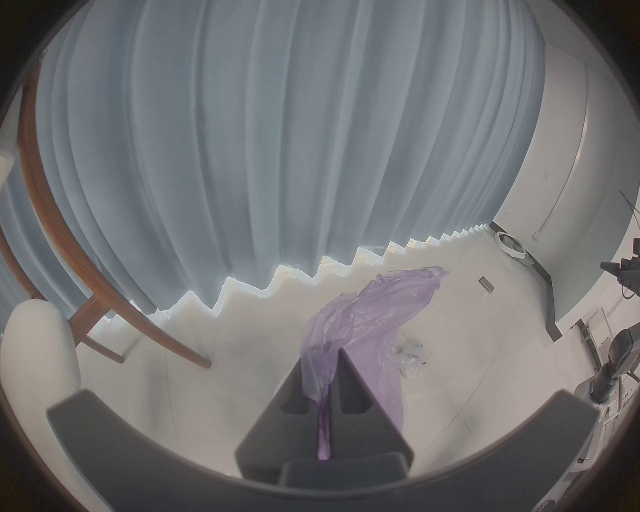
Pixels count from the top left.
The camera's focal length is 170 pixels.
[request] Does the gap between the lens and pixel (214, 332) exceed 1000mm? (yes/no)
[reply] no
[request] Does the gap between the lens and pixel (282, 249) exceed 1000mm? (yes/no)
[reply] no
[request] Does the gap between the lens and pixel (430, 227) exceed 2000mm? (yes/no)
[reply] no
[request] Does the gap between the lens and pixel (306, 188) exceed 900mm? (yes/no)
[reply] no
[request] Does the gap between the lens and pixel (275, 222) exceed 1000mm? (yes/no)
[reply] no
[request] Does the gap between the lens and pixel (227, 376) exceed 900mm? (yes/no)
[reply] no
